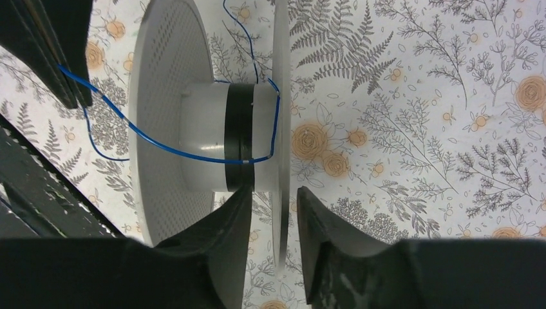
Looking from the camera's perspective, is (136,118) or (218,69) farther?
(218,69)

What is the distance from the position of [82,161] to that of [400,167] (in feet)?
1.19

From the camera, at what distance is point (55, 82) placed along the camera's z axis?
0.11 metres

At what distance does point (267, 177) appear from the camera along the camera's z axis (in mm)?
182

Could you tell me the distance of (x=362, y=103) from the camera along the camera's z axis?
313mm

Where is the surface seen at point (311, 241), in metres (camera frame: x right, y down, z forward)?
(0.010, 0.024, 0.080)

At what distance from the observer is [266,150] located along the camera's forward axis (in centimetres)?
17.3

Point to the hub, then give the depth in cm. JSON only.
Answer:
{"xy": [206, 141], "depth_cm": 16.9}

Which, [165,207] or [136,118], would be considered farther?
[165,207]

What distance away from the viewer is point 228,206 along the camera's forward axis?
0.11 meters

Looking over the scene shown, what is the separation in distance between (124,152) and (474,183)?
0.41 meters

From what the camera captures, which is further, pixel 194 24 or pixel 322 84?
pixel 322 84

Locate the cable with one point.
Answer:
(195, 157)

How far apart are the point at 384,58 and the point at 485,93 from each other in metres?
0.13

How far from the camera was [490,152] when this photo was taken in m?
0.33

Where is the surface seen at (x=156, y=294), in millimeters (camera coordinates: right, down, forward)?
(-17, 19, 38)

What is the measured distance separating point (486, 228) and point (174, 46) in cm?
39.9

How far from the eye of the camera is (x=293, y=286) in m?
0.34

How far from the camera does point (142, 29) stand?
0.408 feet
